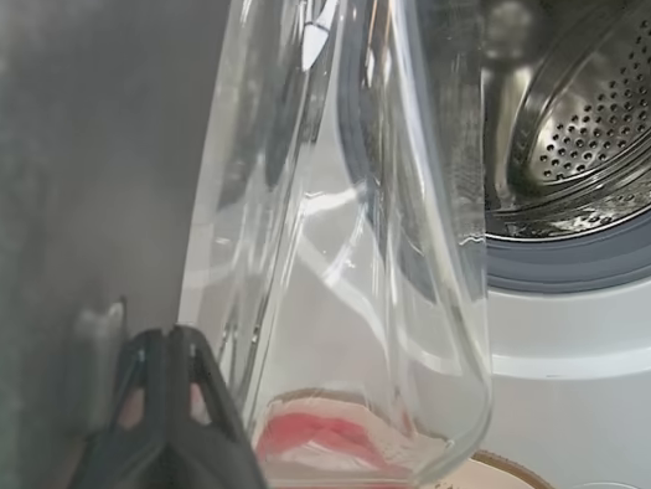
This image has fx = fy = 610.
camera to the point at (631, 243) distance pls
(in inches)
21.0 inches.
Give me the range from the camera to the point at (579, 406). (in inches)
23.2 inches.
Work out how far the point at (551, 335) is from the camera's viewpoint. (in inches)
22.8 inches.
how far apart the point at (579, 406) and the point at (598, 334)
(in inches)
2.6 inches.
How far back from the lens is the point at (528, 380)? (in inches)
23.0 inches.
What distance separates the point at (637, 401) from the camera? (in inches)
22.8 inches.
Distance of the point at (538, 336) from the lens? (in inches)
22.9 inches.
